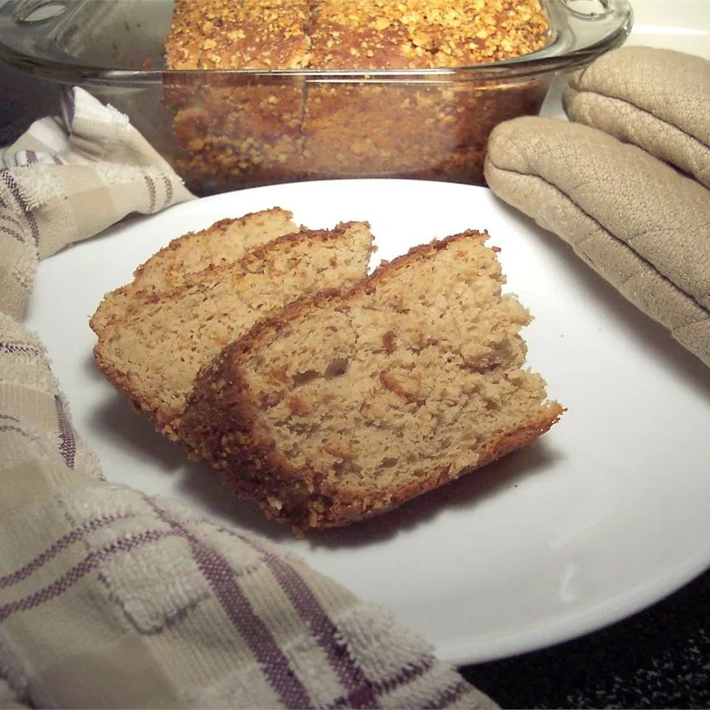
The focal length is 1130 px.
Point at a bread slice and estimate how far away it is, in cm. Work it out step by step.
Location: (373, 391)
Edges: (193, 456), (527, 320)
Size in pixels = √((527 − 193)² + (456 − 320)²) = 361 px
Real size ≈ 11.0 cm
Distance from the camera = focal length × real size ÷ size in pixels = 1130 × 11.0 ÷ 361 = 34.4 cm
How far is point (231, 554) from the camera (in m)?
0.293
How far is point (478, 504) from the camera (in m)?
0.341
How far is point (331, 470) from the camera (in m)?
0.330
